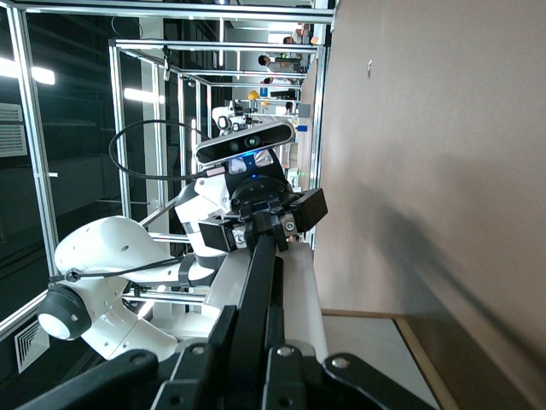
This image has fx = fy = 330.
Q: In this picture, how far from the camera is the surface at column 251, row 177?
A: The surface at column 251, row 177 sits 33.4 cm from the camera.
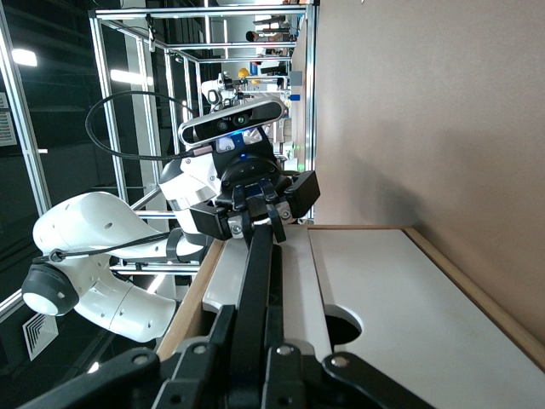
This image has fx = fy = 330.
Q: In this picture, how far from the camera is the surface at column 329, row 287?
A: The surface at column 329, row 287 sits 23.0 cm from the camera.
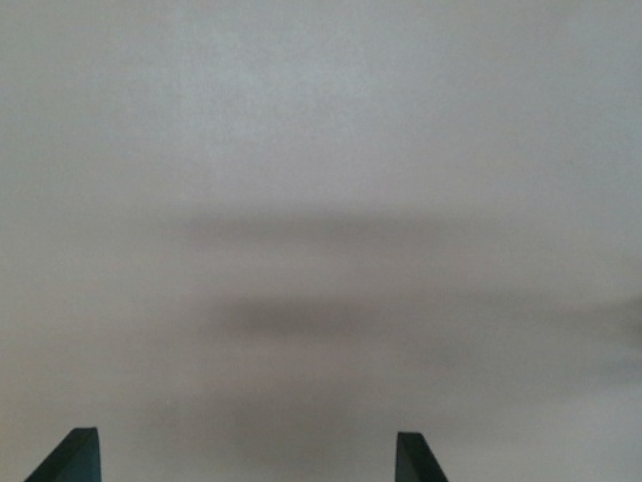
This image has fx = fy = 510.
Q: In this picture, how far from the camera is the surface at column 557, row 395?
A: The surface at column 557, row 395 sits 54.6 cm from the camera.
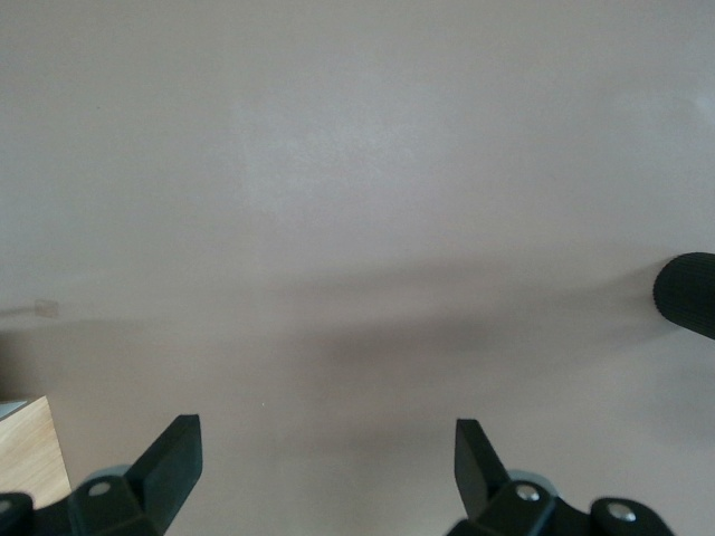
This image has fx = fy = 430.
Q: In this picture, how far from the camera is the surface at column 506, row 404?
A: The surface at column 506, row 404 sits 57.0 cm from the camera.
